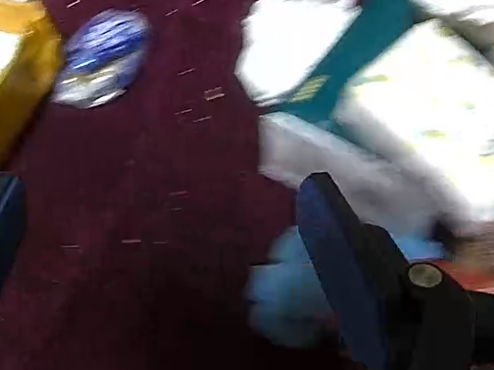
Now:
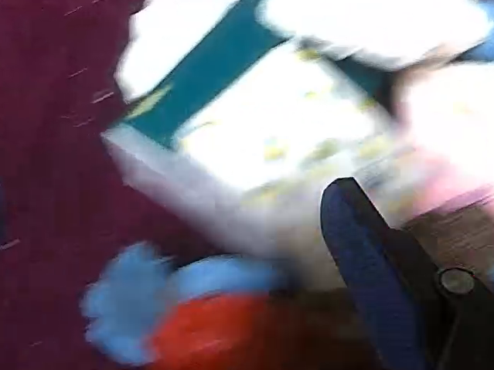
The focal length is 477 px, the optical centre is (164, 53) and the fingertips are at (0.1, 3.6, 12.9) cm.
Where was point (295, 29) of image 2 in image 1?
[444, 8]
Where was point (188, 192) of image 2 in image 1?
[360, 158]
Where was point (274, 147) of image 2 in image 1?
[435, 102]
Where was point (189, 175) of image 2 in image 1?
[361, 138]
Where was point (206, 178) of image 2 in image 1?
[379, 134]
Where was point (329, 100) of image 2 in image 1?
[468, 67]
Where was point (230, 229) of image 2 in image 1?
[398, 184]
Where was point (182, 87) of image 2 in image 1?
[336, 74]
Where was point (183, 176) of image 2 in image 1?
[354, 142]
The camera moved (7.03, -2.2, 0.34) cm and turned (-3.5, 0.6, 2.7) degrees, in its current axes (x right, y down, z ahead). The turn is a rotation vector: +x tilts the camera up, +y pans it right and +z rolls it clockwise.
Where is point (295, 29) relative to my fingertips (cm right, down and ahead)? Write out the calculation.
Same point in image 1: (444, 8)
Lens distortion: too large to triangulate
Estimated depth ≈ 16.8 cm
Right of the camera ≈ 4.8 cm
Down from the camera ≈ -0.9 cm
Offset = (right, down, depth) − fingertips = (4.8, -0.9, 16.8) − (0.1, 3.6, 12.9) = (4.7, -4.5, 3.9) cm
Between the fingers? no
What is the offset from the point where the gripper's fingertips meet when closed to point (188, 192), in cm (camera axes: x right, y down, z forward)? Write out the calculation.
Same point in image 1: (360, 158)
Lens distortion: too large to triangulate
Estimated depth ≈ 17.6 cm
Right of the camera ≈ 0.9 cm
Down from the camera ≈ 5.3 cm
Offset = (right, down, depth) − fingertips = (0.9, 5.3, 17.6) − (0.1, 3.6, 12.9) = (0.8, 1.7, 4.7) cm
Between the fingers? no
